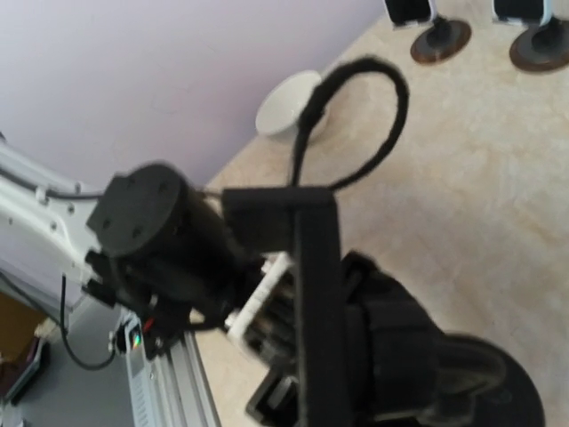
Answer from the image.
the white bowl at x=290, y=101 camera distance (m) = 0.69
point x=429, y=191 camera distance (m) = 0.48
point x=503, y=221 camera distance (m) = 0.40
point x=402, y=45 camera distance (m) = 0.67
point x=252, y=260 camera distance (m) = 0.27
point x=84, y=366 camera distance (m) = 0.68
